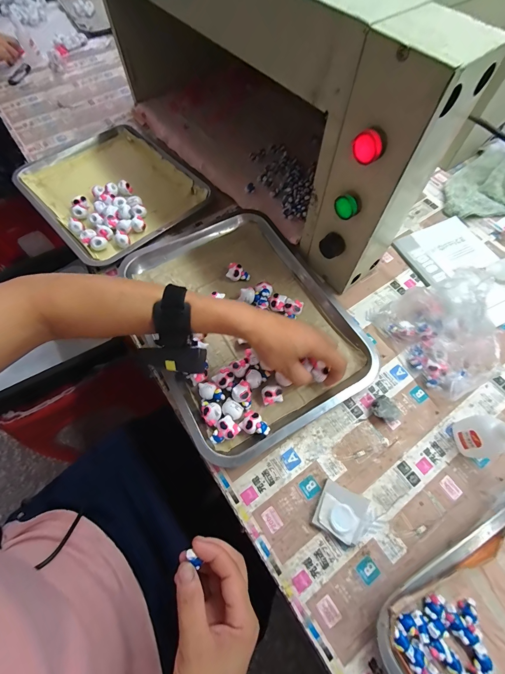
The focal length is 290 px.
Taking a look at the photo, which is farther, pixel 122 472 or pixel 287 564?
pixel 122 472

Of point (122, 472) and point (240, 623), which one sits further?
point (122, 472)

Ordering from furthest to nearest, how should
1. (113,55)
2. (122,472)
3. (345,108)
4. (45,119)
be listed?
(113,55)
(45,119)
(122,472)
(345,108)

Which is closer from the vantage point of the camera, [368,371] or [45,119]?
[368,371]

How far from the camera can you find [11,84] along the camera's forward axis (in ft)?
2.520

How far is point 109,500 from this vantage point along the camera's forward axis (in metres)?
0.490

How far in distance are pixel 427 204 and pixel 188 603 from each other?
0.671m

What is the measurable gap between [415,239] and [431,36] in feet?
1.040

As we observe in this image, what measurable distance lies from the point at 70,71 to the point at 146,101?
1.077ft

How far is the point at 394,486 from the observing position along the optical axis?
34.7 cm

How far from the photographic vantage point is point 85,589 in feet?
1.032

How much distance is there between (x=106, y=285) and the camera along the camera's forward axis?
10.97 inches

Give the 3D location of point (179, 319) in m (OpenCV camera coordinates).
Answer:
(-0.074, -0.018, 0.296)

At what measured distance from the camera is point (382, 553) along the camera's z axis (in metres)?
0.317

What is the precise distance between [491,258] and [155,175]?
63.3cm

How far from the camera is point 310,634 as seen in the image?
290mm

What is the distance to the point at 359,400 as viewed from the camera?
38.9 centimetres

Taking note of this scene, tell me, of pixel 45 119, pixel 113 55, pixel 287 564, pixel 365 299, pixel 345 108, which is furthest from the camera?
pixel 113 55

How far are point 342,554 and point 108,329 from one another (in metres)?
0.343

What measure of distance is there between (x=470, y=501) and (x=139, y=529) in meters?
0.486

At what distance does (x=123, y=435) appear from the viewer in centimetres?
51.2

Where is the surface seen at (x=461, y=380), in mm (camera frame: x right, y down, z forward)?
(262, 54, 365)

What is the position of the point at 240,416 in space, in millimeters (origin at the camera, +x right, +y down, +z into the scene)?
(-15, 97, 359)
